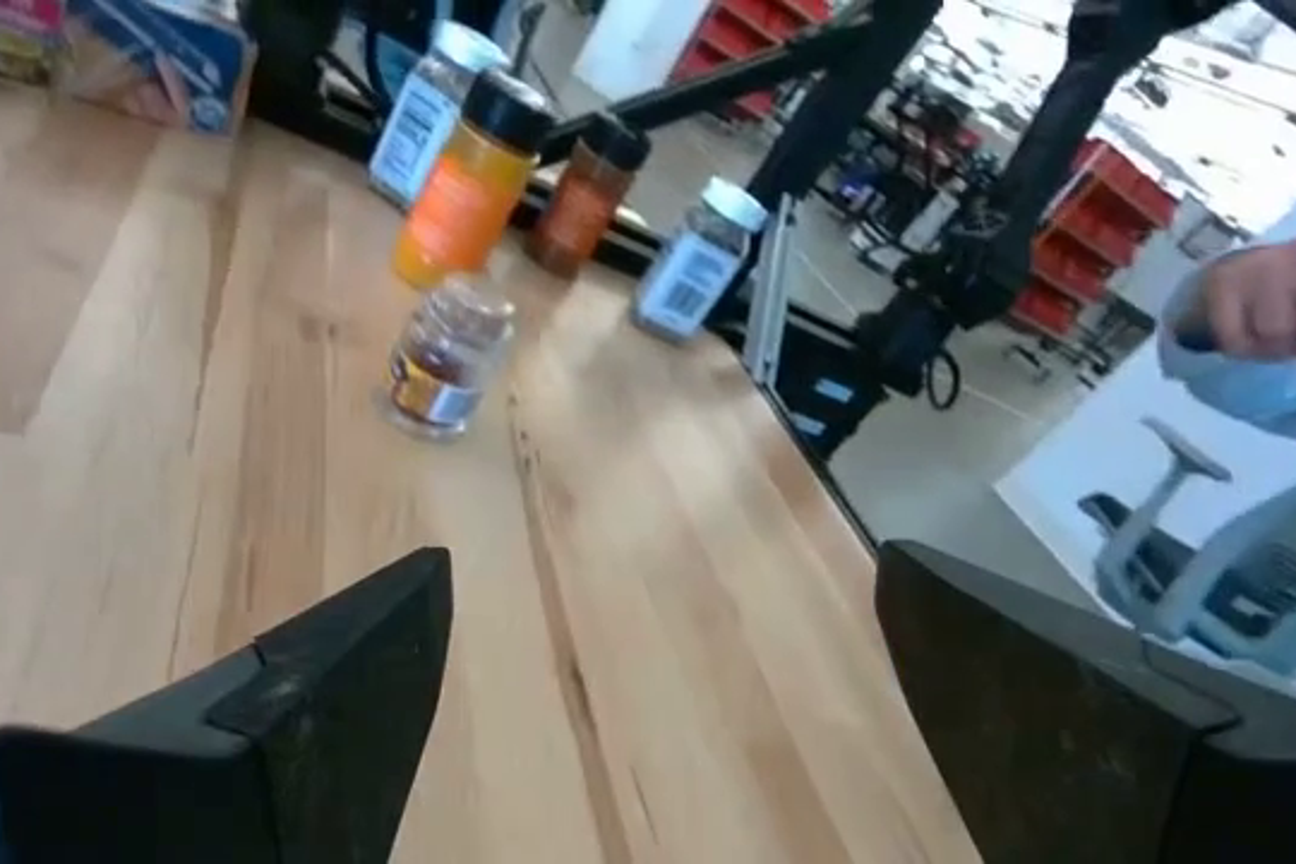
If a finger tracing straight across the picture must touch the orange-filled bottle at (459, 217) before the white-capped jar at (687, 277), does it start from the right or left? Left
After a horizontal flip of the picture, would the white-capped jar at (687, 277) sit further to the left or right than the orange-filled bottle at (459, 217)? Left
